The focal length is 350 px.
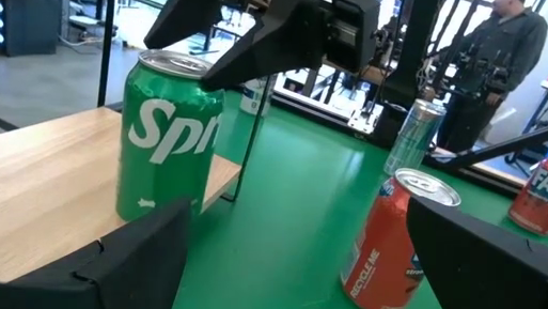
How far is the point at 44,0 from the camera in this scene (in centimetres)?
286.2

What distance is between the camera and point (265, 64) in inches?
8.89

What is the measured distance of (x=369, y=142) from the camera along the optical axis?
29.85 inches

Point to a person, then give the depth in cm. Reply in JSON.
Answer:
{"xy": [505, 42], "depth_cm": 240.2}

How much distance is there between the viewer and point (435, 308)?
0.357 m

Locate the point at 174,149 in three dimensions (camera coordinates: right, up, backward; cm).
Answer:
(-6.8, 0.4, -23.4)

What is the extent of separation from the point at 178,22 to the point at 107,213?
15.6 cm

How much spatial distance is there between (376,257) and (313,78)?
6.131ft

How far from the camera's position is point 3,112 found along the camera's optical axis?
197.0 centimetres

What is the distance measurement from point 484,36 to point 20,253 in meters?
2.994

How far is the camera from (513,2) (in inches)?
100.13

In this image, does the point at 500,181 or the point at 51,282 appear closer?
the point at 51,282

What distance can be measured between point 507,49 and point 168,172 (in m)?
2.813

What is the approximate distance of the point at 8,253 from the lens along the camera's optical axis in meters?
0.211

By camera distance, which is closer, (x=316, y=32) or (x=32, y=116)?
(x=316, y=32)

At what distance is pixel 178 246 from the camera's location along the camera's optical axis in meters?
0.095

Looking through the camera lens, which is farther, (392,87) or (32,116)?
(32,116)

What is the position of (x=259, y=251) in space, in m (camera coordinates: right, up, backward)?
(-0.016, -0.100, -0.359)
